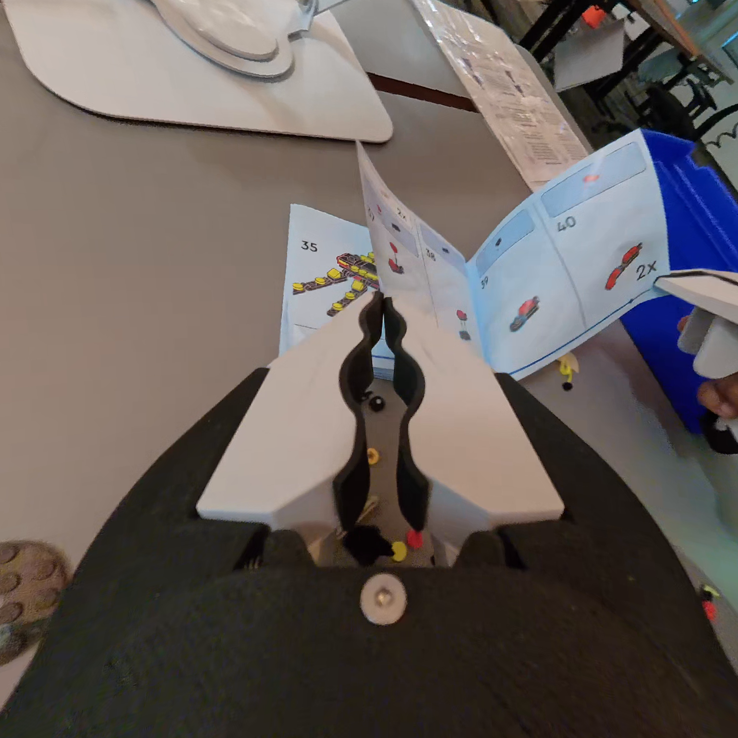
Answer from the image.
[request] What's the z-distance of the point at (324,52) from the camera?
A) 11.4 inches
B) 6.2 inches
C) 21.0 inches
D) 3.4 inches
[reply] A
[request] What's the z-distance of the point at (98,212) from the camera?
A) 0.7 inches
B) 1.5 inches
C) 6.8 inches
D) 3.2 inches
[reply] C
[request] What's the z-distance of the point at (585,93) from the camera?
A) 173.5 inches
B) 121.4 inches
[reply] B
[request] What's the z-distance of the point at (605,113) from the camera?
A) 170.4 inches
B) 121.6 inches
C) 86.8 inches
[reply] B
